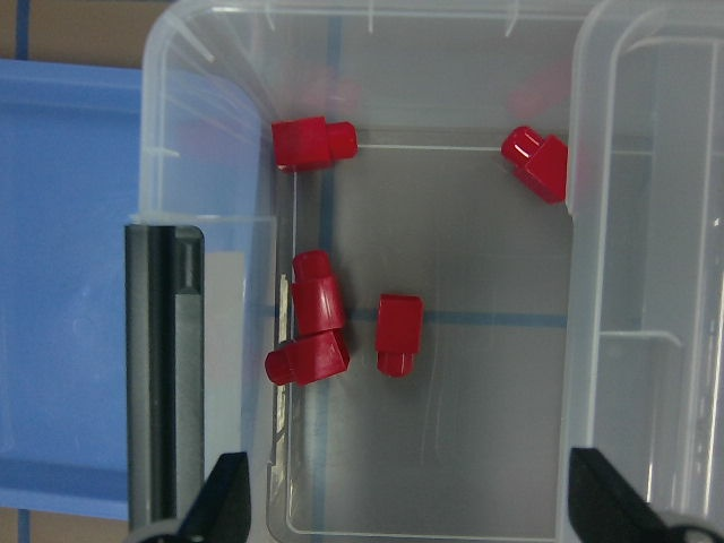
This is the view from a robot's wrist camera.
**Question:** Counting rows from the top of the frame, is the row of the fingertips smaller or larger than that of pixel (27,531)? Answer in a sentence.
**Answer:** The row number is smaller for the fingertips.

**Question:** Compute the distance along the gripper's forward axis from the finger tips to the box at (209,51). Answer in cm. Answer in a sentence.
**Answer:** The axial distance from the jaws to the box at (209,51) is 11 centimetres.

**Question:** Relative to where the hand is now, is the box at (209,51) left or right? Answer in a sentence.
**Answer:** To reach the box at (209,51), the hand has to go left.

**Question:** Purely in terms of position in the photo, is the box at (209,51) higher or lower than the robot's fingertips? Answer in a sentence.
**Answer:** The box at (209,51) is higher in the photo.

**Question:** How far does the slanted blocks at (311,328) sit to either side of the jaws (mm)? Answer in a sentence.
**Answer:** With respect to the gripper tips, the lateral displacement of the slanted blocks at (311,328) is 51 millimetres left.

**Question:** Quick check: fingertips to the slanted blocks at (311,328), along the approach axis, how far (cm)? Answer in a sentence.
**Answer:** The approach depth from the fingertips to the slanted blocks at (311,328) is about 20 centimetres.

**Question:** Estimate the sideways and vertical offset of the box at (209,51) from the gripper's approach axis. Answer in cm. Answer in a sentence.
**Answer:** To line the gripper up with the box at (209,51) in its own frame, it should move 9 centimetres left and 15 centimetres up.

